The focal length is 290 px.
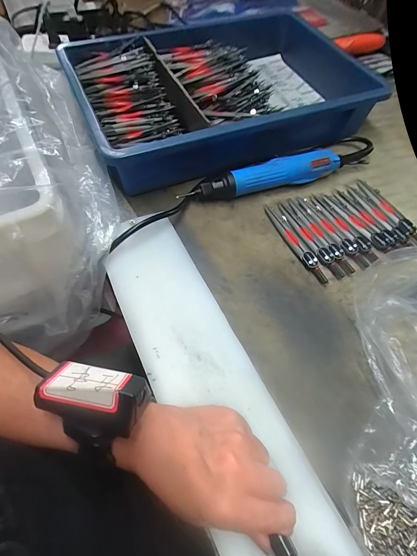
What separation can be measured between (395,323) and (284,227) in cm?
16.5

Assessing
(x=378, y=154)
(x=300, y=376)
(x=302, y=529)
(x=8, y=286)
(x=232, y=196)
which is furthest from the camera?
(x=378, y=154)

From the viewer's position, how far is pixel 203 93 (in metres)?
0.412

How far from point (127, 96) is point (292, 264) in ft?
1.148

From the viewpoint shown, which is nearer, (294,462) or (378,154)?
(294,462)

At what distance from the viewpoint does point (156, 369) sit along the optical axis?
10.65 inches

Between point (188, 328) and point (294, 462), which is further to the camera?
point (188, 328)

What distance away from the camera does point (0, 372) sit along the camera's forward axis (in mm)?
213

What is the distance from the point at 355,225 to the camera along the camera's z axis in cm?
37.3

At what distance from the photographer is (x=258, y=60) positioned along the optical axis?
1.855ft

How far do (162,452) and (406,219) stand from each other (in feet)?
1.285

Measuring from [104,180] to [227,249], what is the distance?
16.9 cm

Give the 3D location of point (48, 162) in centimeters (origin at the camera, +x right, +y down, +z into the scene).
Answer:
(-15.7, -11.4, 28.4)

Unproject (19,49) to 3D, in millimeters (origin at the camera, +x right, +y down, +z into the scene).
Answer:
(-308, -372, 470)

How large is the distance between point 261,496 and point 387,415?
0.397 ft

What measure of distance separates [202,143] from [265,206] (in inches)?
4.53

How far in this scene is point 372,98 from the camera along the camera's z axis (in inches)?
16.40

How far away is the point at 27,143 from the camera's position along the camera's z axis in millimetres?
296

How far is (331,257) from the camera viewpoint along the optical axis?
34.0 centimetres

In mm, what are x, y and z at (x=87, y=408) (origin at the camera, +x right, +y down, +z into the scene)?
(-76, 82, 182)

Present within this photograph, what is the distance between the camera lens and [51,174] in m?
0.290

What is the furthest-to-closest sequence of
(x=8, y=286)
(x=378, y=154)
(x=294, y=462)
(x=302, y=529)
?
1. (x=378, y=154)
2. (x=8, y=286)
3. (x=294, y=462)
4. (x=302, y=529)

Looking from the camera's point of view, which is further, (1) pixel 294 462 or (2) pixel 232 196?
(2) pixel 232 196
